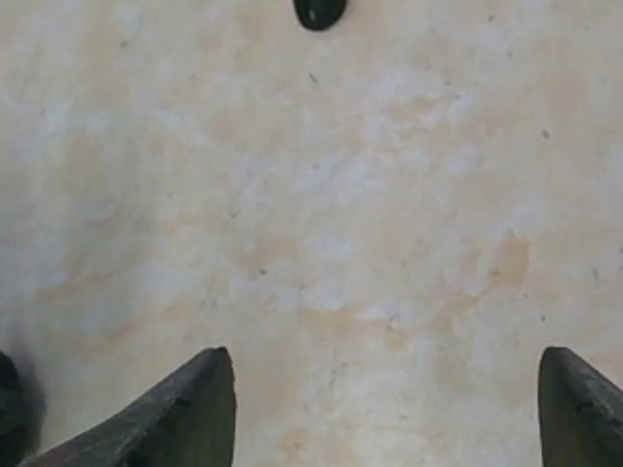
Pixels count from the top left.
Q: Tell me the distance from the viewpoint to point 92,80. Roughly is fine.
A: 0.47 m.
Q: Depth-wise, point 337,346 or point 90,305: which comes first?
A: Point 337,346.
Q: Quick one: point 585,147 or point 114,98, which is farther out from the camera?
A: Point 114,98.
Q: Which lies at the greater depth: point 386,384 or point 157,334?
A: Point 157,334.
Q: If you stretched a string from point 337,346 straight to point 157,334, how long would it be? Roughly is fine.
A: 0.10 m.
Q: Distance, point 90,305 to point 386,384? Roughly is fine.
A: 0.17 m.
